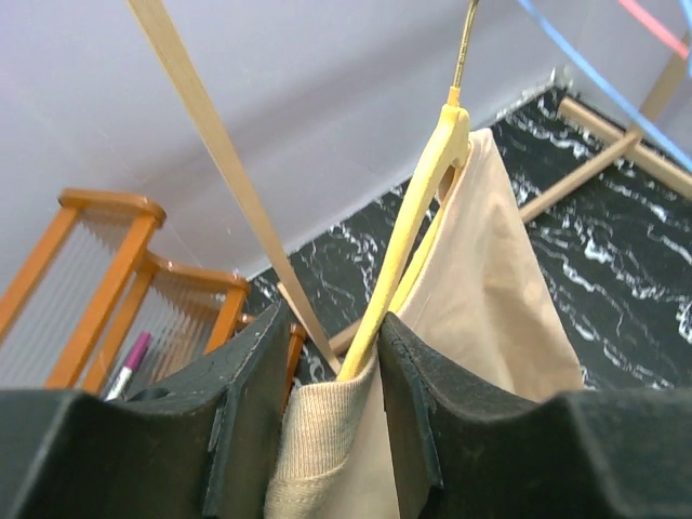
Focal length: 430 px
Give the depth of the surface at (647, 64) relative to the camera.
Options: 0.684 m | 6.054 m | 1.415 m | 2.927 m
0.684 m
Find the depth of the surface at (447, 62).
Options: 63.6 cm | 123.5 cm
63.6 cm
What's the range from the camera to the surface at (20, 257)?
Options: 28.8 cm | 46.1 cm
46.1 cm
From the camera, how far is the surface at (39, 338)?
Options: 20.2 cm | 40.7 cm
40.7 cm
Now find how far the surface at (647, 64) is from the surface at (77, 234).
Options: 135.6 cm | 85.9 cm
85.9 cm
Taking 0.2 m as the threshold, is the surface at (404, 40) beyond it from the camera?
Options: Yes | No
Yes
